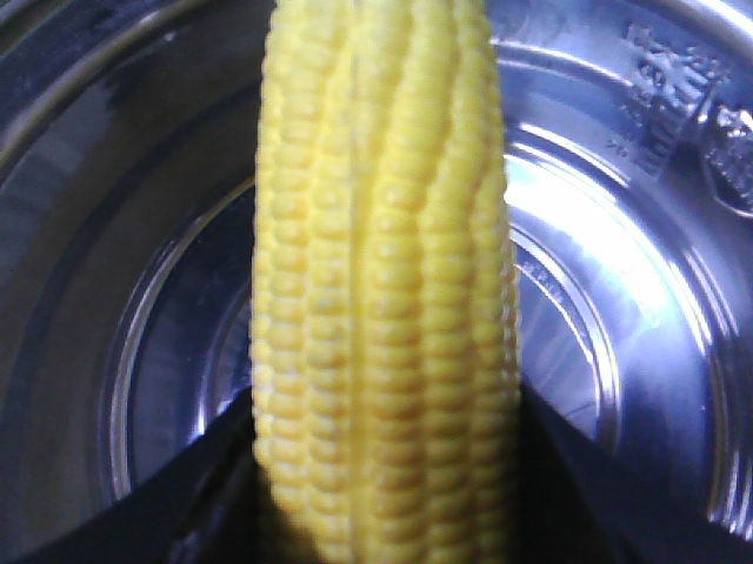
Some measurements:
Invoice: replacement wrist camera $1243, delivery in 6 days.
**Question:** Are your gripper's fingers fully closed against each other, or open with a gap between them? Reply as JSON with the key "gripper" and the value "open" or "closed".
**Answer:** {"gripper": "open"}

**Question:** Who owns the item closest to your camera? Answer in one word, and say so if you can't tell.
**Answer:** Unknown

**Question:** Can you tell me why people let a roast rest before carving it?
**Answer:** Resting a roast helps the meat hold on to more of its juices when it is cut.

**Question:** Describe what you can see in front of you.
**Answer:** A yellow ear of corn fills the middle of my view, running from the top edge to the bottom. Behind it is a shiny, round metal surface with circular ridges and some markings at the upper right. My dark, blurry gripper fingers show at the bottom on either side.

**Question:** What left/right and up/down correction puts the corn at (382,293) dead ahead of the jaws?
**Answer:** Left by 1 millimetre; up by 38 millimetres

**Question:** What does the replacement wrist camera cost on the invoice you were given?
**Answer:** The replacement wrist camera costs $1243.

